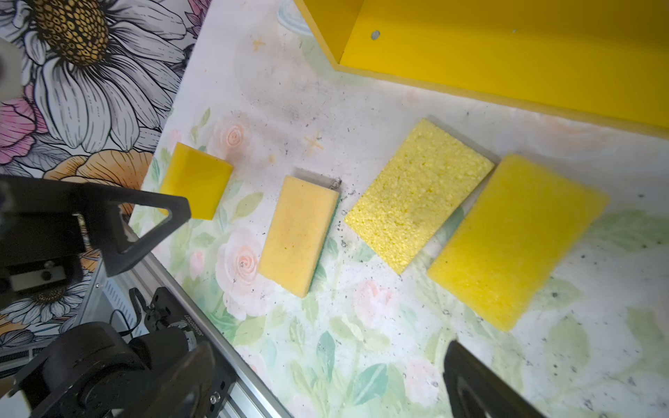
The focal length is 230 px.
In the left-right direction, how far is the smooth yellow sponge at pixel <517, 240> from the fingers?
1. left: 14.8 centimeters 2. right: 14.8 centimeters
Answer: 2
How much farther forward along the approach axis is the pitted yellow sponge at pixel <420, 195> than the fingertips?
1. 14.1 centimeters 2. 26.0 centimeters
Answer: 1
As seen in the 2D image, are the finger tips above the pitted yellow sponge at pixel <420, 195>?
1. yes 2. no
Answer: 2
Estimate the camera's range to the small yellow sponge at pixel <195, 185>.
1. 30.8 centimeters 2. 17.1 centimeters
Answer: 1
